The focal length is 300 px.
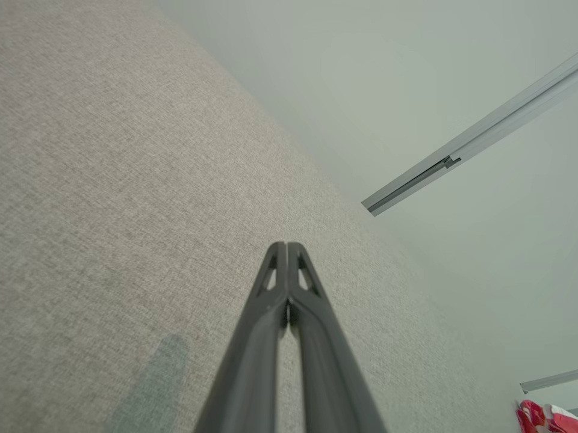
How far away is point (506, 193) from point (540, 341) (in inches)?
23.28

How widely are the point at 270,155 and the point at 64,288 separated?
0.23 metres

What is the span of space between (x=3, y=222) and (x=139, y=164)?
8.0 centimetres

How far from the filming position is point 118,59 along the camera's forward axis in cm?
23.9

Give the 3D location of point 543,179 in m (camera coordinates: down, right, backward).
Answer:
(-0.087, 0.594, -0.668)

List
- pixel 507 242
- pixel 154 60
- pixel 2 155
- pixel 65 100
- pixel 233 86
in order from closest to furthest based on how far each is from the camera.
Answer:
pixel 2 155 → pixel 65 100 → pixel 154 60 → pixel 233 86 → pixel 507 242

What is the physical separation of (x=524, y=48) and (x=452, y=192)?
325mm

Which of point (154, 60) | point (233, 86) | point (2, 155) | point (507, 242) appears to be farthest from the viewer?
point (507, 242)

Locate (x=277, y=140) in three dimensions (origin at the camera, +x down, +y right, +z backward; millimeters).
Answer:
(-93, -14, -365)

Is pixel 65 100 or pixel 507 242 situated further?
pixel 507 242

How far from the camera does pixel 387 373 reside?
9.54 inches

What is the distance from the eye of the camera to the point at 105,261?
0.474ft

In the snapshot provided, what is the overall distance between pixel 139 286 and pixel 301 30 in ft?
1.97

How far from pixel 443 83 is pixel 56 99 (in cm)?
65.1

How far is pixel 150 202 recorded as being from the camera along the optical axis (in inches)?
7.09

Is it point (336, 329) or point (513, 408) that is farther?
point (513, 408)

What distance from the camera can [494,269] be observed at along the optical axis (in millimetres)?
820

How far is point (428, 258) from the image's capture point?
0.85m

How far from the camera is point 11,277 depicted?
11.7 cm

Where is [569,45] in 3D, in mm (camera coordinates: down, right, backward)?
(-316, 514, -517)

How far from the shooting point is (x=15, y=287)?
11.7 centimetres

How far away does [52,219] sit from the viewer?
0.456 ft
